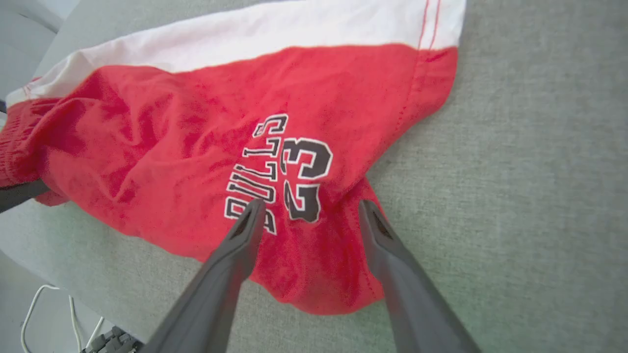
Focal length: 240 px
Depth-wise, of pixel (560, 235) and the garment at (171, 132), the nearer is pixel (560, 235).
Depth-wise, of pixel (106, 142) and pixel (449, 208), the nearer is pixel (449, 208).
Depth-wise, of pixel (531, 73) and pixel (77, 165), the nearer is pixel (531, 73).
